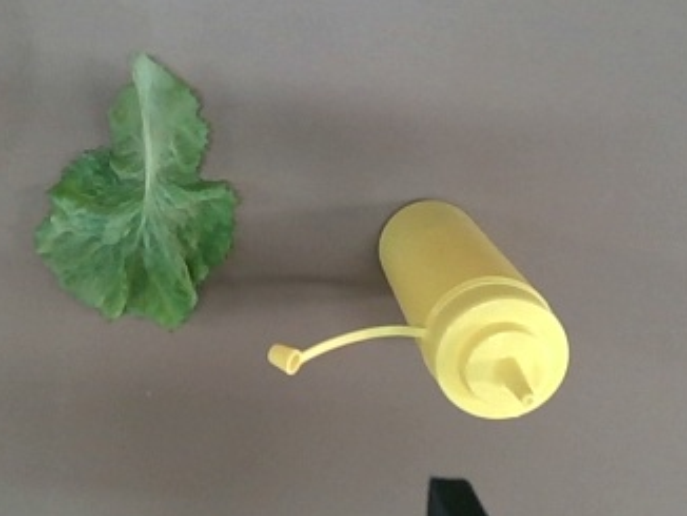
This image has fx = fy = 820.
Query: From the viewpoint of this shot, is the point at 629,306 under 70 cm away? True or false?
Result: True
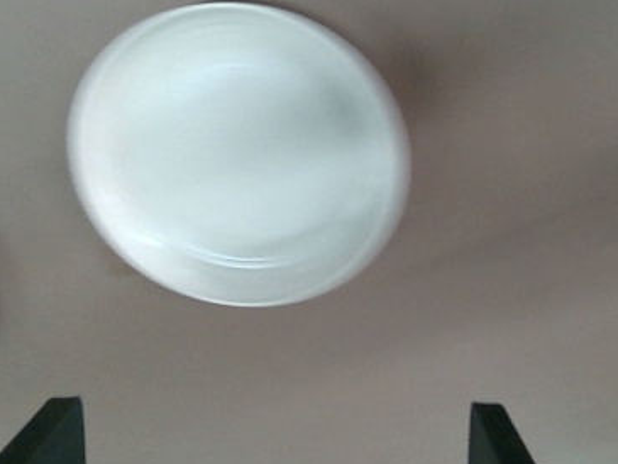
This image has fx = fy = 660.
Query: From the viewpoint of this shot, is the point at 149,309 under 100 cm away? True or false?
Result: True
